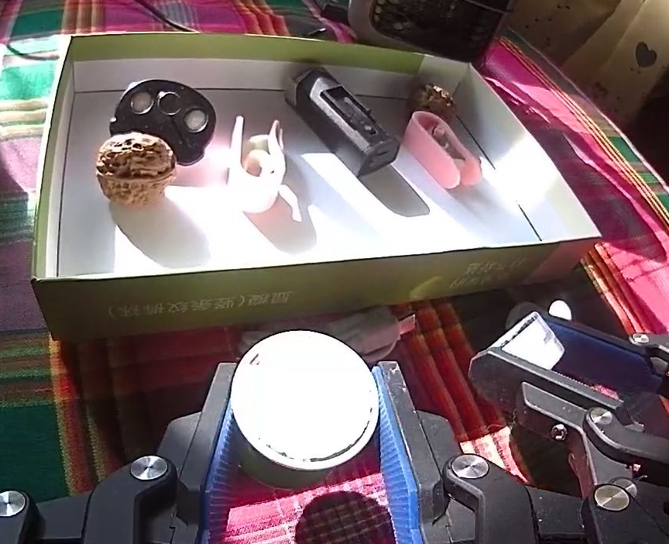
Could you estimate how far the surface at (114, 250) is from the camera?
=> 16.5 cm
What's the z-distance of the surface at (364, 156) from the camera?
=> 22.0 cm
Order the surface at (370, 341) and the surface at (426, 13) by distance to the camera: which is closest?
=> the surface at (370, 341)
I'd like the distance from the camera to the surface at (352, 266).
=> 15.4 cm
For this image, determine the depth of the surface at (317, 534).
=> 13.3 cm
How distant is the surface at (370, 341) from the surface at (179, 398)?
=> 6.8 cm
Depth to the surface at (179, 398), please.
=> 14.5 cm
Next, the distance between the surface at (364, 156) and the surface at (114, 250).
=> 12.0 cm
